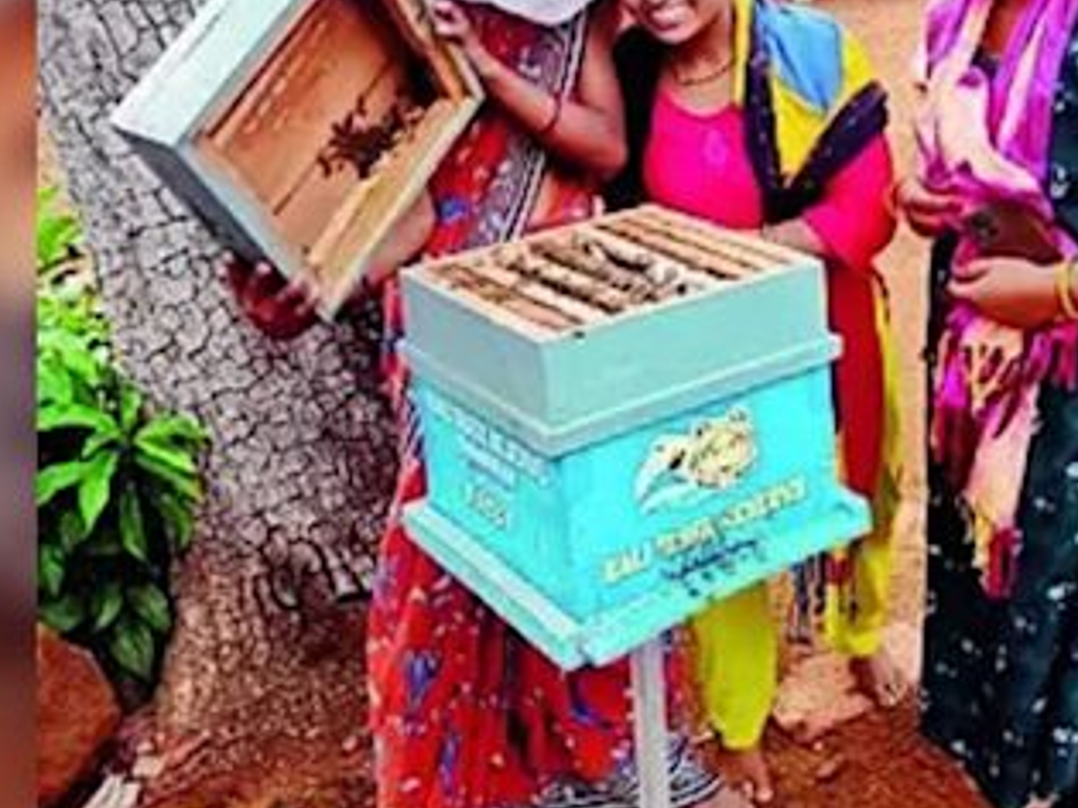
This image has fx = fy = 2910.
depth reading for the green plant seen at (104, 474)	3.85 meters
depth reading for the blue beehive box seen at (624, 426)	3.47 meters
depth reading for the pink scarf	3.76 meters
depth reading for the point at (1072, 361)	3.79 meters
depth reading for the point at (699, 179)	3.89 meters
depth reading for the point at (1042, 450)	3.83 meters
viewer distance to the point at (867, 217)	3.87 meters
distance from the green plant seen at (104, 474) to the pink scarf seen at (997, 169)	1.24 meters
